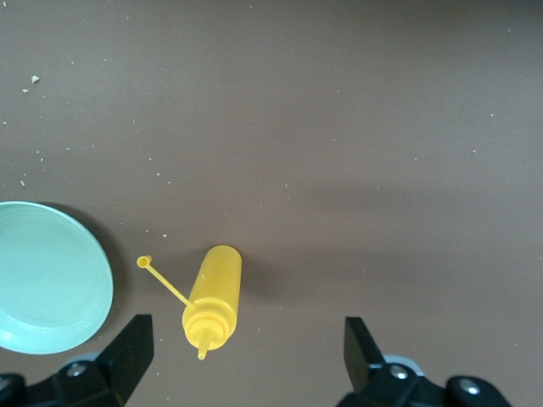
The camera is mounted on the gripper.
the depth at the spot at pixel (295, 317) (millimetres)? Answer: I'd say 440 millimetres.
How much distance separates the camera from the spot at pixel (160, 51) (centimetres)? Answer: It's roughly 36.5 centimetres from the lens.
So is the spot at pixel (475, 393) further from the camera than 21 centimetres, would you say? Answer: no
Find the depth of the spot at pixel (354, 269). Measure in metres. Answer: Approximately 0.427 metres.
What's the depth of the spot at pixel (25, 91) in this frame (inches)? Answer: That's 14.6 inches.
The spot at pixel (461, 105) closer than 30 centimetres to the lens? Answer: no
